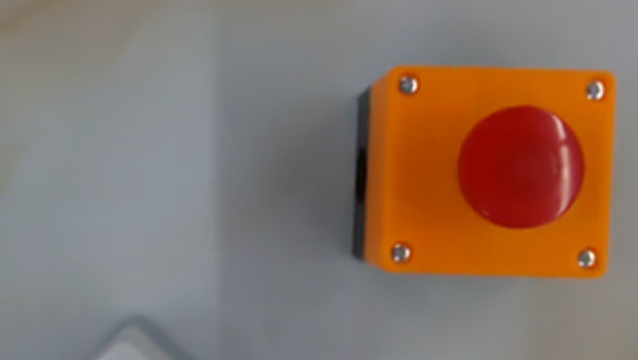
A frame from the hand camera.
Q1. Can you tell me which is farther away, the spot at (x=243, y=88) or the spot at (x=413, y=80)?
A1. spot at (x=243, y=88)

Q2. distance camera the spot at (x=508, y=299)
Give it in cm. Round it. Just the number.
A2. 39

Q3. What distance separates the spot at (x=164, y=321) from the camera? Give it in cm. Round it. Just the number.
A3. 37

